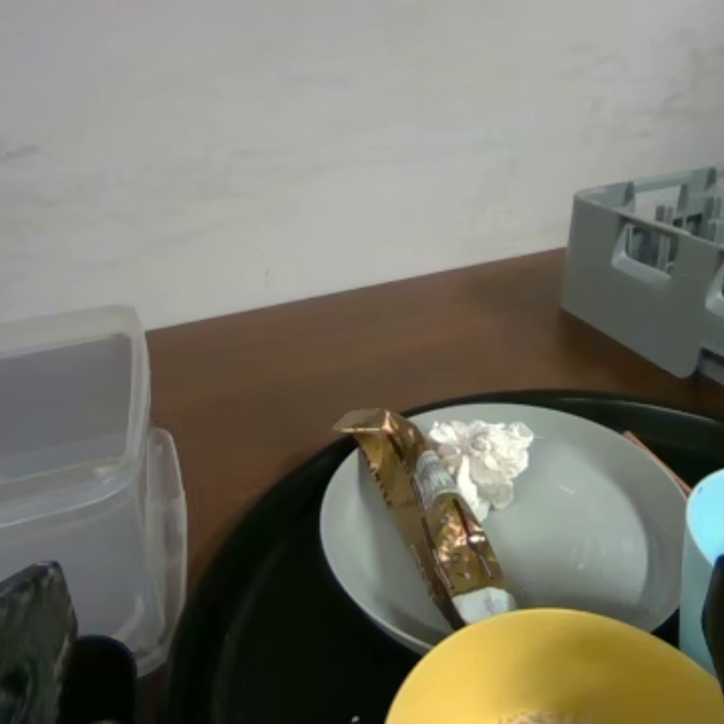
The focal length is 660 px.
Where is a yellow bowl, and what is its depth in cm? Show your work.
Location: (546, 664)
Edge pixels: (417, 666), (698, 666)
Span in the image = 698 - 417 = 281 px
Actual span ~ 9.6 cm
Distance from the camera = focal length * actual span / span in the image = 660 * 9.6 / 281 = 22.5 cm
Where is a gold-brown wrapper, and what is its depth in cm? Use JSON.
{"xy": [443, 533], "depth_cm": 30.4}
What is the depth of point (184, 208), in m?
0.571
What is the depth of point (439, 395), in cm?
48.1
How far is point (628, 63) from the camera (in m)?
0.676
